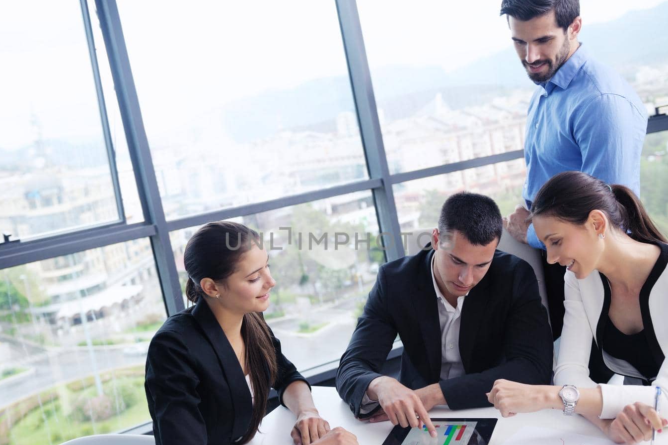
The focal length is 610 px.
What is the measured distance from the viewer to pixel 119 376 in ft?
9.62

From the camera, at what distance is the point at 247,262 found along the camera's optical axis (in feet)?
5.84

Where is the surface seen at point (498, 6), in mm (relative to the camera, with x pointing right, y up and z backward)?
(1001, 1314, -3708)

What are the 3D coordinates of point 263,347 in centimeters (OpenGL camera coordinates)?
(-22, -39, -187)

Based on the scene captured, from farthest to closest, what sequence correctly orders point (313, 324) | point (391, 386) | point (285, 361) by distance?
point (313, 324), point (285, 361), point (391, 386)

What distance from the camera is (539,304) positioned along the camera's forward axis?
1.93 metres

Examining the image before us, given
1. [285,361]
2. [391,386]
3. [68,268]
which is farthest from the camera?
[68,268]

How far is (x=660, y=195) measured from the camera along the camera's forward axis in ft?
13.1

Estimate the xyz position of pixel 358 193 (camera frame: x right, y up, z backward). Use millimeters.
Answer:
(144, 166, -3515)

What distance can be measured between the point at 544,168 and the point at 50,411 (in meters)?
2.41

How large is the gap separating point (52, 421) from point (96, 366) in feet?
0.97

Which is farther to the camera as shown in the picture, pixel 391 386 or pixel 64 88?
pixel 64 88

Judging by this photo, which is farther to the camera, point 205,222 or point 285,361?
point 205,222

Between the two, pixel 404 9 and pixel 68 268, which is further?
pixel 404 9

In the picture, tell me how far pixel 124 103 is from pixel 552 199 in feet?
6.89

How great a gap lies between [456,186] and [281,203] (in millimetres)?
1094

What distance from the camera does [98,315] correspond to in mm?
2917

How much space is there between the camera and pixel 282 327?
3.34 m

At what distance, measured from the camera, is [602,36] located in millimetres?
3860

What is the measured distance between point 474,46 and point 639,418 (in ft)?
9.20

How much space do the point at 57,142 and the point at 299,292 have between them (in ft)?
4.71

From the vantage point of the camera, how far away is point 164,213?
299 cm

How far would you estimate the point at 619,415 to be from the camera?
133 centimetres
